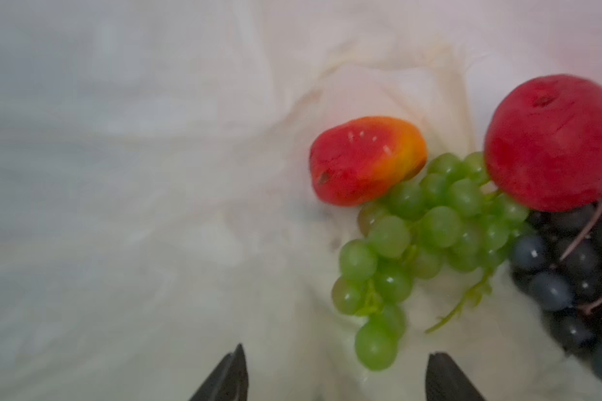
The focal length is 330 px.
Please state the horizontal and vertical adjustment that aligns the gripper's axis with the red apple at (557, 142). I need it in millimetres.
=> Right by 93 millimetres / up by 41 millimetres
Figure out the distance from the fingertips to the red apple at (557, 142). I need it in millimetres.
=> 125 millimetres
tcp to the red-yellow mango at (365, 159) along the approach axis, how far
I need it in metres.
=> 0.092 metres
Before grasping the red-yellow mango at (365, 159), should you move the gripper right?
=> Yes
